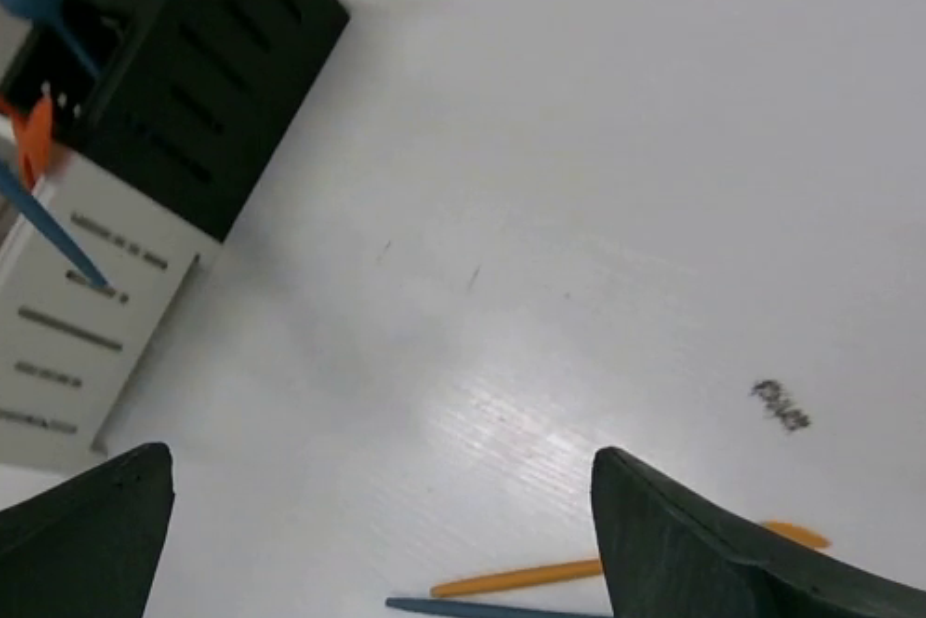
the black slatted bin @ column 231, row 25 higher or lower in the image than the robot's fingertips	Higher.
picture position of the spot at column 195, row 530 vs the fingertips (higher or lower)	Lower.
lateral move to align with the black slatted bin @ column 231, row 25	Left by 4.1 inches.
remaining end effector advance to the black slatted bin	14.5 inches.
